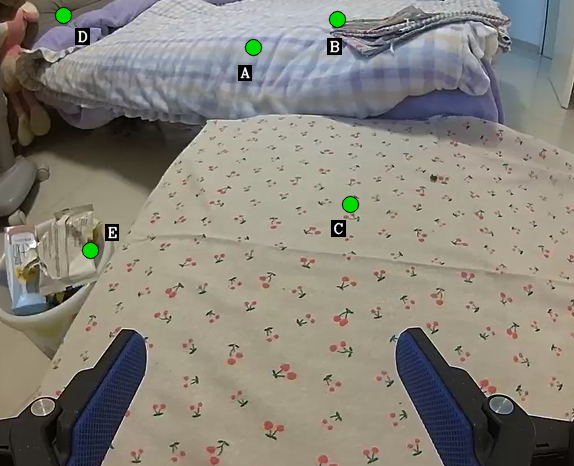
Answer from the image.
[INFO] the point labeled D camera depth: 50 in
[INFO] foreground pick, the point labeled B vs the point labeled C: the point labeled C
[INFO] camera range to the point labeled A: 25 in
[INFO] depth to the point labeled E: 14 in
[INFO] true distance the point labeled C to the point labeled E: 12 in
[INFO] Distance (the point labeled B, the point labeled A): 12 in
